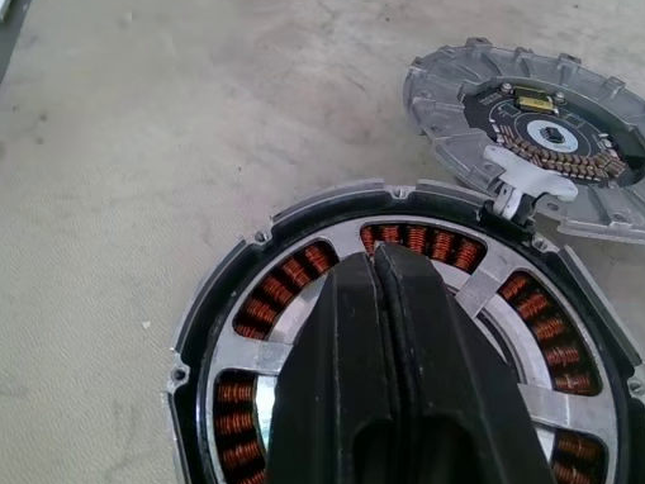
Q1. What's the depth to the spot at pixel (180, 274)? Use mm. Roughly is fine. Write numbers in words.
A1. One hundred forty-seven millimetres

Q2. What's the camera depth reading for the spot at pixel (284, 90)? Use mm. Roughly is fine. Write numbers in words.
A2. One hundred eighty-two millimetres

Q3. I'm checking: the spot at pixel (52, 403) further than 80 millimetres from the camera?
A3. Yes

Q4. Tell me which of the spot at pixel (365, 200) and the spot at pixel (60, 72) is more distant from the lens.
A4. The spot at pixel (60, 72)

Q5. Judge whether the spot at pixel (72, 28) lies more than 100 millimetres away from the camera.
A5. Yes

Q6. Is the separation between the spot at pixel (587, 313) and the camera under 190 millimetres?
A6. Yes

